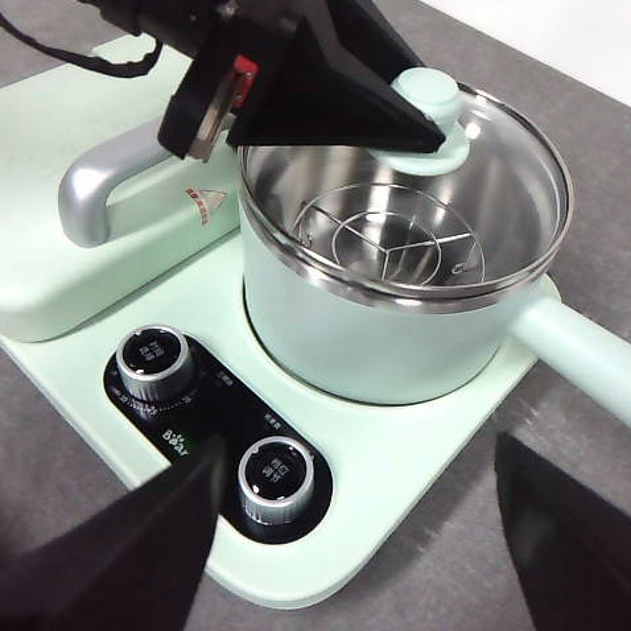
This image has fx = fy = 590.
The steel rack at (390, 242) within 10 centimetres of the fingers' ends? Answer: nope
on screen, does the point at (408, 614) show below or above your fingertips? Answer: below
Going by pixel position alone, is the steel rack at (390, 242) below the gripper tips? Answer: nope
